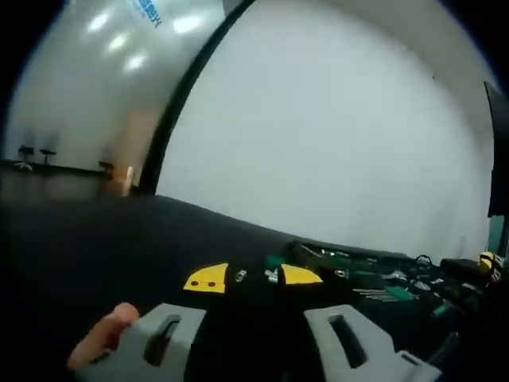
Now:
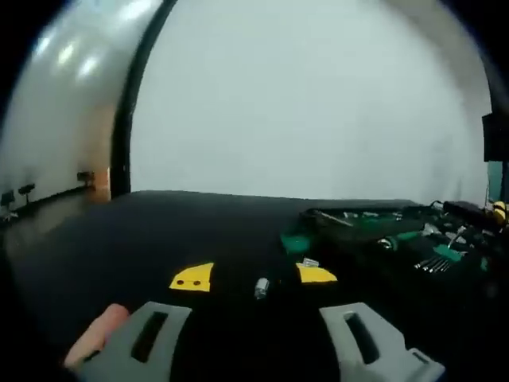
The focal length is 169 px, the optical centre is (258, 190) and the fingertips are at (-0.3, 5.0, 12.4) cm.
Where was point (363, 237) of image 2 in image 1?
[326, 266]
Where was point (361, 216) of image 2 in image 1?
[335, 254]
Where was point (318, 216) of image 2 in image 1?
[298, 247]
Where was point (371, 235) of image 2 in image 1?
[334, 266]
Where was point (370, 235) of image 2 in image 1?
[333, 266]
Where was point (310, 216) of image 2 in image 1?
[293, 245]
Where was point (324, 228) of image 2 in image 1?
[299, 255]
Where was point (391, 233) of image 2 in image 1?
[352, 269]
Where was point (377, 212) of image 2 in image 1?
[350, 254]
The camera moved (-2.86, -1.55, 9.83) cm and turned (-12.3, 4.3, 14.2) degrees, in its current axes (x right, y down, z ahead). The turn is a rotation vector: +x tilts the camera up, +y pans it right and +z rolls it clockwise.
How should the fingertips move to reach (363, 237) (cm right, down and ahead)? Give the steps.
Same point in image 1: (326, 266)
Lens distortion: too large to triangulate
Estimated depth: about 16.6 cm
Right of the camera: about 12.5 cm
Down from the camera: about 5.5 cm
From the fingertips = (right, down, depth) - fingertips = (12.5, 5.5, 16.6) - (-0.3, 5.0, 12.4) = (12.8, 0.5, 4.2) cm
Between the fingers? no
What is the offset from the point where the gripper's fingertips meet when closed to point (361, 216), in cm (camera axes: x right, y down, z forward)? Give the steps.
Same point in image 1: (335, 254)
Lens distortion: too large to triangulate
Estimated depth: about 24.9 cm
Right of the camera: about 17.9 cm
Down from the camera: about 4.3 cm
From the fingertips = (right, down, depth) - fingertips = (17.9, 4.3, 24.9) - (-0.3, 5.0, 12.4) = (18.2, -0.7, 12.5) cm
Between the fingers? no
